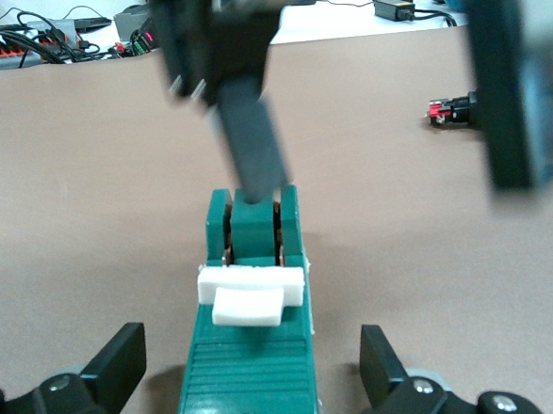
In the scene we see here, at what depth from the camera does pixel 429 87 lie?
402mm

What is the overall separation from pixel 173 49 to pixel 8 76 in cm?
61.6

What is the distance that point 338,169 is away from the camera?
27.4 cm

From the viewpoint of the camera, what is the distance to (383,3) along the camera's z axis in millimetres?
745

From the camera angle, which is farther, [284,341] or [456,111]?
[456,111]

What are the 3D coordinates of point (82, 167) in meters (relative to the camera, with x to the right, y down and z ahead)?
(-0.166, -0.034, 0.310)

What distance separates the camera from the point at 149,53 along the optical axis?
0.644 m

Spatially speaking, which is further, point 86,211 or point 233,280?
point 86,211

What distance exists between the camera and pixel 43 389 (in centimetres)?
10.3

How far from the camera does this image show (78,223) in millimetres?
244

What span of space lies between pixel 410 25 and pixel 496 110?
0.706 metres

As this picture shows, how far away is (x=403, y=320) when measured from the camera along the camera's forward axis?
0.540 feet

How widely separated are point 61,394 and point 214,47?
0.117m

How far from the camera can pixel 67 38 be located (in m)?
0.719

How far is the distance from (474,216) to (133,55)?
0.653 metres

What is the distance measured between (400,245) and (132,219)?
170 millimetres

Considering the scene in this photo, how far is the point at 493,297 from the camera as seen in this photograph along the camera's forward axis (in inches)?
6.73

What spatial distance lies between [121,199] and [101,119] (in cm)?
17.9

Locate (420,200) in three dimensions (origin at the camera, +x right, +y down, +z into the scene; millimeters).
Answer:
(93, -4, 235)

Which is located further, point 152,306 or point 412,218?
point 412,218

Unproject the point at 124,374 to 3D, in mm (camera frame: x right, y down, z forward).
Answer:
(-55, 61, 131)

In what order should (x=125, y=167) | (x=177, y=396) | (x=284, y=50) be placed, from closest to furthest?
(x=177, y=396), (x=125, y=167), (x=284, y=50)

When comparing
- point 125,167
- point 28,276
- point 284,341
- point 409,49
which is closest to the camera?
point 284,341
